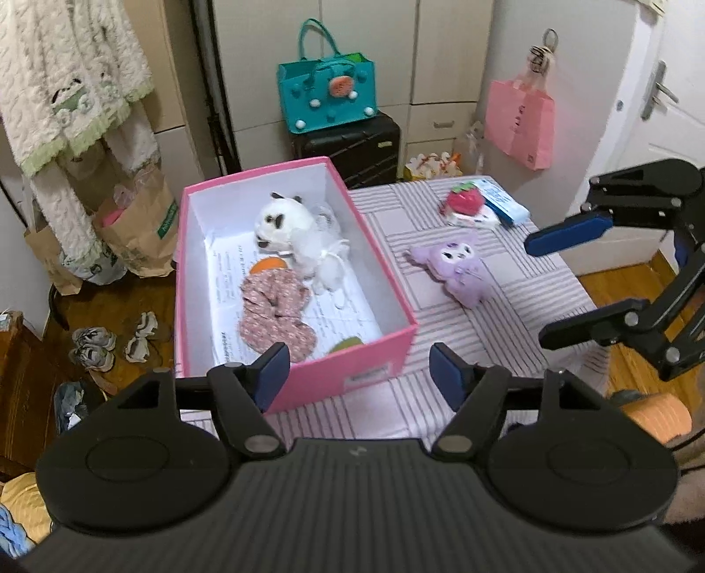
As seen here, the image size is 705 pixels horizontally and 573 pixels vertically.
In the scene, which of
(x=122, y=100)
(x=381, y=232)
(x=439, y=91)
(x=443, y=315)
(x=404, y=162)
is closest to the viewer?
(x=443, y=315)

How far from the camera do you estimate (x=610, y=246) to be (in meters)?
1.120

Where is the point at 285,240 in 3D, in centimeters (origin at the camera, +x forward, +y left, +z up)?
(41.2, 8.7, 4.2)

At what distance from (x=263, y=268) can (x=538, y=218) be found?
3.506 feet

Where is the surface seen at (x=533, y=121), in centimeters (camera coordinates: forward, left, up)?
(86.5, -58.0, 49.1)

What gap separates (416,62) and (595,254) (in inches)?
42.36

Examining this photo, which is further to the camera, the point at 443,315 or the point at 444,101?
the point at 444,101

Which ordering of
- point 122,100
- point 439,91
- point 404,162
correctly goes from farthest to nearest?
point 404,162
point 439,91
point 122,100

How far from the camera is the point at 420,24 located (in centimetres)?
88.8

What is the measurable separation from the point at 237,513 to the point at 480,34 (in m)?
1.430

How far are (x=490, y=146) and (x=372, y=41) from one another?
0.638 m

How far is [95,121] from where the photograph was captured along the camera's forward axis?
55.9 centimetres

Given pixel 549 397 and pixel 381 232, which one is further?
pixel 381 232

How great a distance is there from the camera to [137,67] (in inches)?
25.97

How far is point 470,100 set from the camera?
1.199 m

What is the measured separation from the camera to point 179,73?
858mm

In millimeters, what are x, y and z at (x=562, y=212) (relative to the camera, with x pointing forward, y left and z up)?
(946, -708, 210)

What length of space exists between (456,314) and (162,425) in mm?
375

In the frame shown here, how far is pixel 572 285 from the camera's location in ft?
1.390

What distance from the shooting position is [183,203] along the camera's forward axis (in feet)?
1.178

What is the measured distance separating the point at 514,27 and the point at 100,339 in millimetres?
1942

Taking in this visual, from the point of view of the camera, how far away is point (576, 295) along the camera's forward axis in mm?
411
